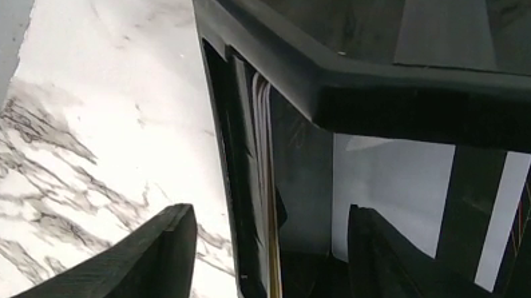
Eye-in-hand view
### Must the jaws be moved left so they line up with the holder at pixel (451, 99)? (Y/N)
N

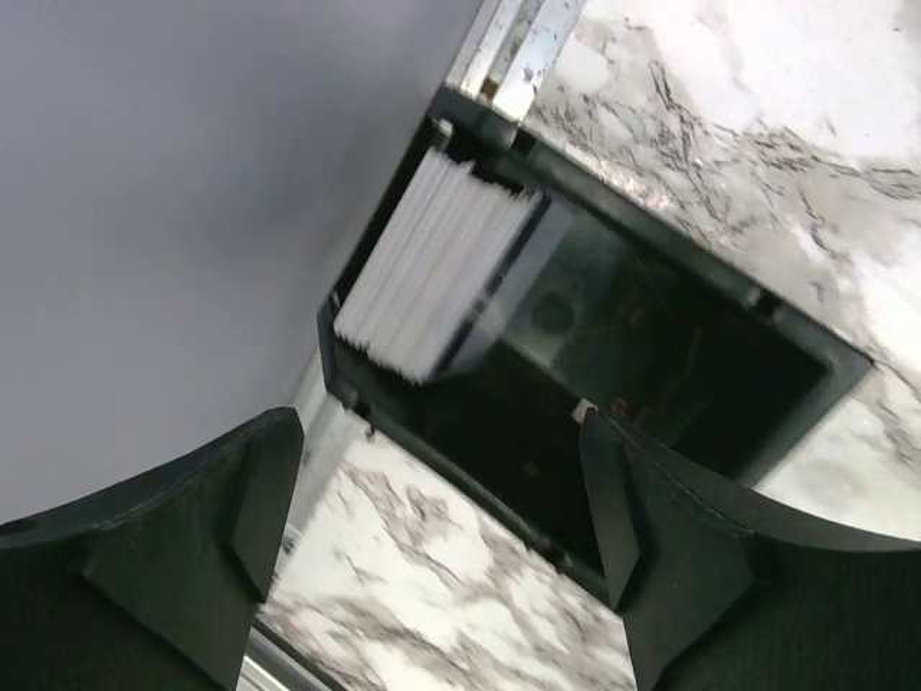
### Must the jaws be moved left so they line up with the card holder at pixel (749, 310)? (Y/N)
N

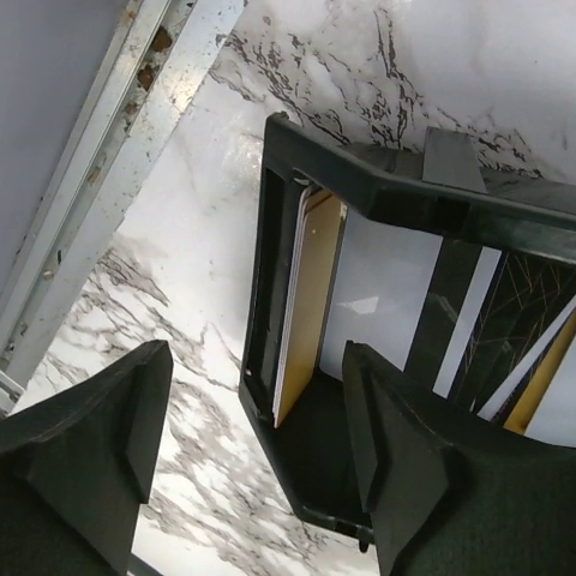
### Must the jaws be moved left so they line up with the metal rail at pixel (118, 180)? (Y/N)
Y

